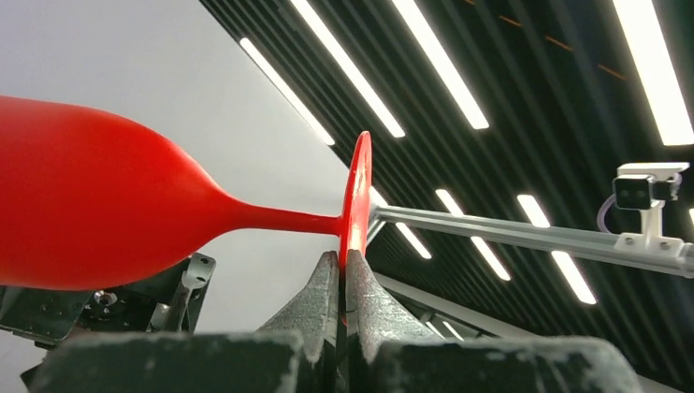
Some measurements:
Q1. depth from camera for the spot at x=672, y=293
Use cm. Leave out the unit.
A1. 202.3

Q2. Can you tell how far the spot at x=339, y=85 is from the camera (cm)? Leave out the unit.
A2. 273.4

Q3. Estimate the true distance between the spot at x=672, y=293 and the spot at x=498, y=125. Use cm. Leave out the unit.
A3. 124.6

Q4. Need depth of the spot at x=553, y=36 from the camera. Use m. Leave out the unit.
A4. 1.512

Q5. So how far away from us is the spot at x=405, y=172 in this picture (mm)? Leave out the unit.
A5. 2905

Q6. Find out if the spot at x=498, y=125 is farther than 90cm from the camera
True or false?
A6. true

